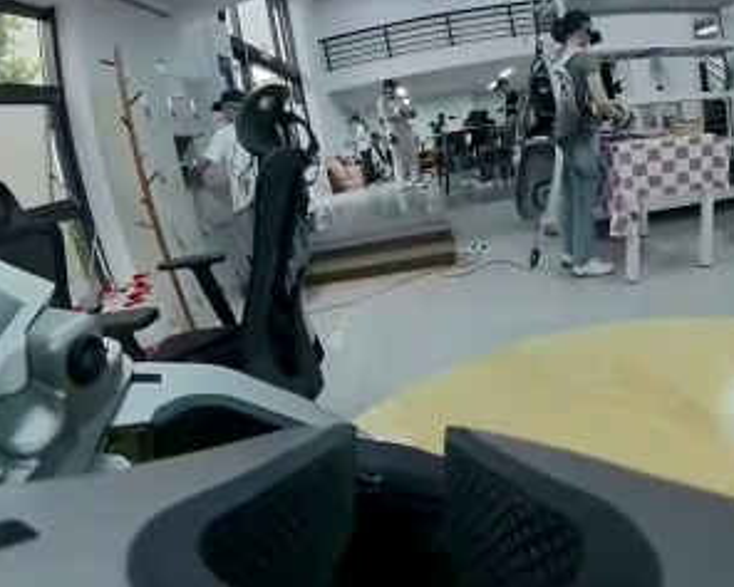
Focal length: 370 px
### How far away does the surface at x=117, y=132 sit from the point where this was shot? Answer in feet. Return JSON.
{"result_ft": 7.9}

### How far away does the surface at x=509, y=251 sit from the point where this was shot? Answer in feet. Return JSON.
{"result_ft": 9.0}

### How far away from the viewer does the surface at x=650, y=164 sit? Answer in feet. Return JSON.
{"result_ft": 5.0}

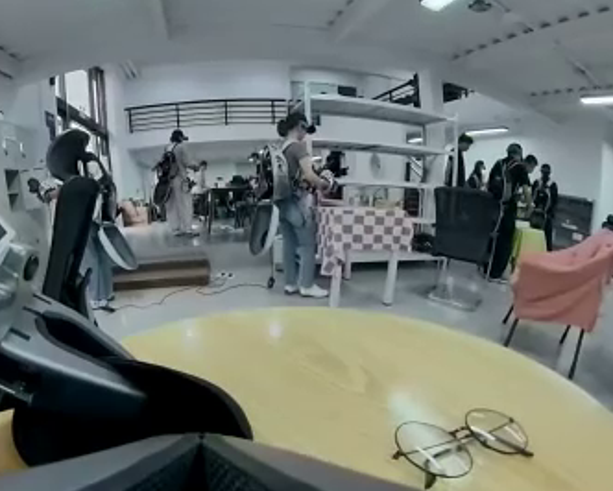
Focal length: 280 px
### How far away does the surface at x=294, y=312 sit from the point where this was shot? Answer in feet. Return JSON.
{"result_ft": 1.2}

### How far away does the surface at x=21, y=89 sit from the point where this was shot? Answer in feet. Return JSON.
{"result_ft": 7.3}

### How far away from the viewer does the surface at x=292, y=47 sit? Answer in feet. Return JSON.
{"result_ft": 10.8}

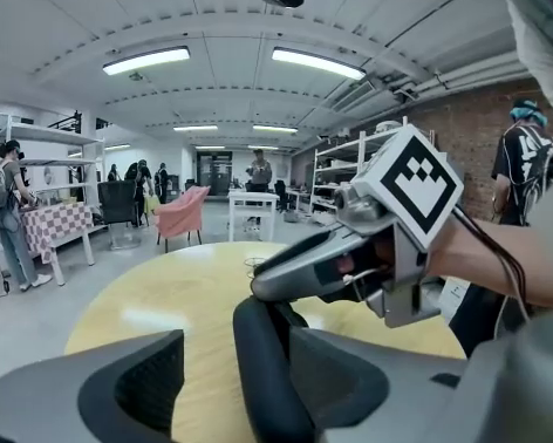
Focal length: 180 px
### How far away does the surface at x=233, y=152 sit from the point where this was shot? Answer in feet. Return JSON.
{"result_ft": 17.1}

### How far away does the surface at x=376, y=141 sit from the point where this was shot? Answer in feet. Return JSON.
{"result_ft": 9.4}

### How far away from the viewer does the surface at x=243, y=152 sit? Answer in feet. Return JSON.
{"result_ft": 17.4}

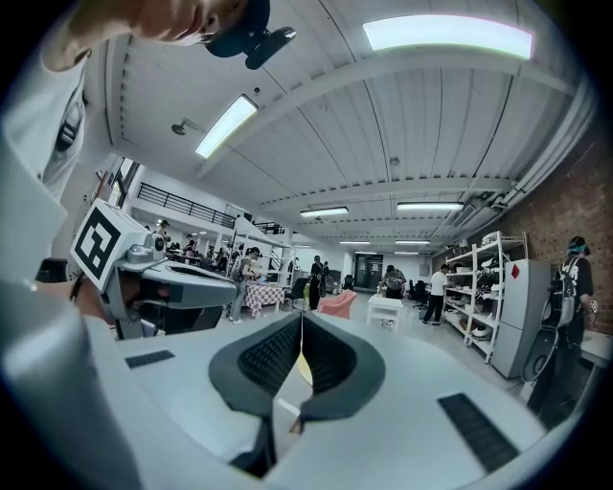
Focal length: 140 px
### How far away does the surface at x=390, y=120 sit from the point where this was shot? Answer in feet. Return JSON.
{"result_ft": 3.8}

### How far away does the surface at x=212, y=289 sit from the point where this was shot? Answer in feet. Return JSON.
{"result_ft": 0.4}

### How far away from the viewer does the surface at x=263, y=152 sit? Answer in feet. Return JSON.
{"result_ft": 6.6}

